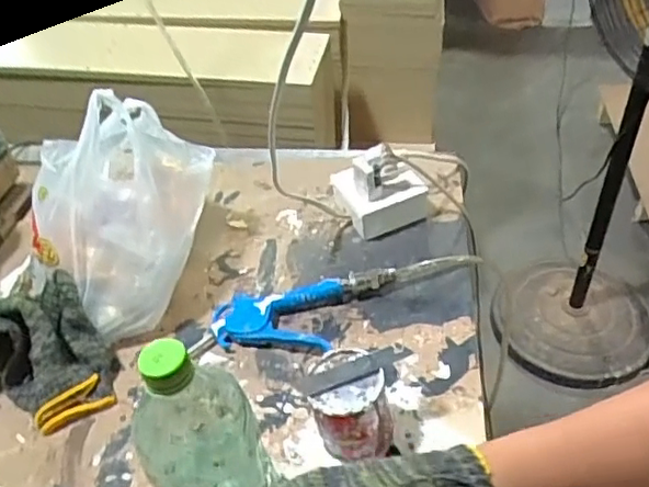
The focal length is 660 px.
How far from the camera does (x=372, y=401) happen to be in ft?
1.729

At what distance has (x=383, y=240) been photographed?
2.602ft

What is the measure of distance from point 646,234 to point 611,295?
56.4 centimetres

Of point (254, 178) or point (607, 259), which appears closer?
point (254, 178)

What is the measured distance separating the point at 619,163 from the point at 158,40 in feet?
3.213

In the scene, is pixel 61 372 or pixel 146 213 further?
pixel 146 213

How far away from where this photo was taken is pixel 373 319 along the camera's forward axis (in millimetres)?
693

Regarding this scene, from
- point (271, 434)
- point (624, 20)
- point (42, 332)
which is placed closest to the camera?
point (271, 434)

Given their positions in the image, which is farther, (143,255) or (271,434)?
(143,255)

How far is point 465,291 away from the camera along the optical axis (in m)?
0.718

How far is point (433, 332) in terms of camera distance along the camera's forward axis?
0.668 m

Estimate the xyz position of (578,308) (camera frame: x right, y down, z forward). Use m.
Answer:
(0.700, 0.180, 1.784)

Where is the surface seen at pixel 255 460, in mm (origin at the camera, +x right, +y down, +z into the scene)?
(-48, 152, 464)

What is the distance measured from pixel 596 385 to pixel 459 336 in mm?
1195

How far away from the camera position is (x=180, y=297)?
0.772 m

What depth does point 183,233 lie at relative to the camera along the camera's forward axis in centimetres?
76.8

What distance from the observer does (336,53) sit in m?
1.906

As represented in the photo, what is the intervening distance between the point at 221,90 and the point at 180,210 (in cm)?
64.0

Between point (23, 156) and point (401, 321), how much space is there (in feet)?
2.218

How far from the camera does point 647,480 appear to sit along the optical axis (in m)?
0.355

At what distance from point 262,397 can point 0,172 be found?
1.722 ft

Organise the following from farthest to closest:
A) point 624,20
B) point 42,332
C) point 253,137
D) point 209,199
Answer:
1. point 253,137
2. point 624,20
3. point 209,199
4. point 42,332

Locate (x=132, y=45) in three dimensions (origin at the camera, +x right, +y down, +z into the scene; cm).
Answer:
(-37.0, -38.1, 128.9)
